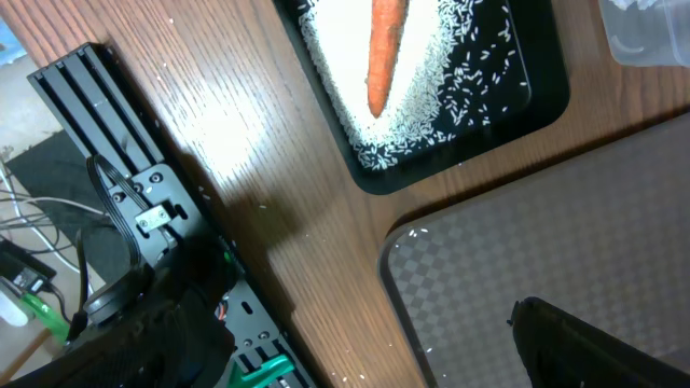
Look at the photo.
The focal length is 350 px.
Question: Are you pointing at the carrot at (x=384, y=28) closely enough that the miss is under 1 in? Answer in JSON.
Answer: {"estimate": false}

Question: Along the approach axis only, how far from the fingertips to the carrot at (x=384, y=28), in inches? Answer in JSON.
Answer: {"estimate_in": 8.9}

